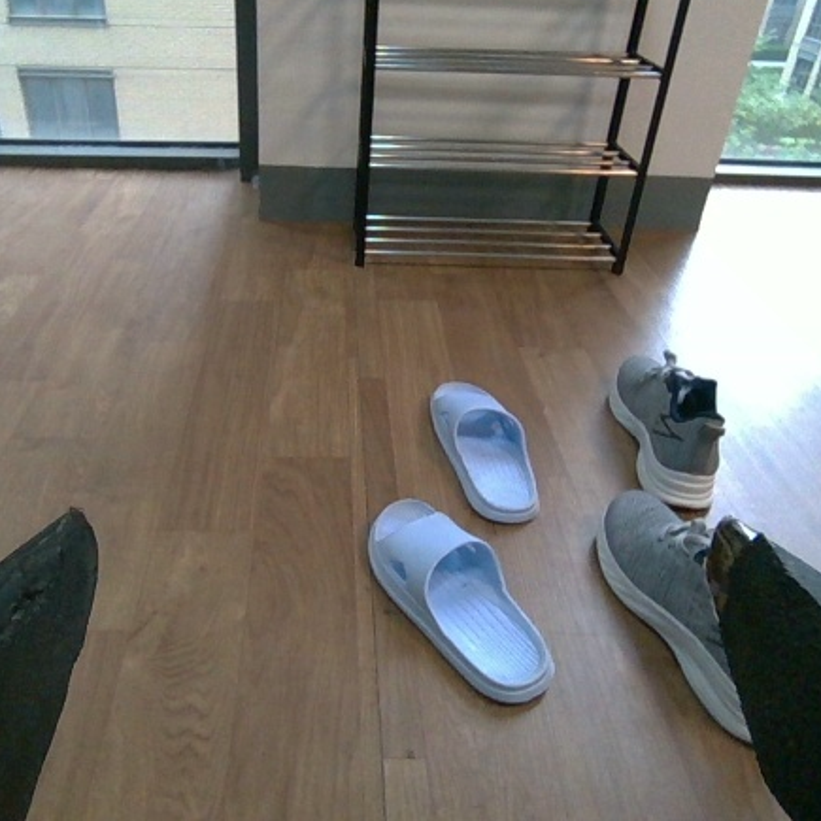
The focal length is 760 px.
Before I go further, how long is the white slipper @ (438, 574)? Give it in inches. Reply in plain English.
9.3 inches end to end.
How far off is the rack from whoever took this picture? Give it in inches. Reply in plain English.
Depth: 59.4 inches.
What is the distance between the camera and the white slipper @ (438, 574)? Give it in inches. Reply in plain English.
29.1 inches.
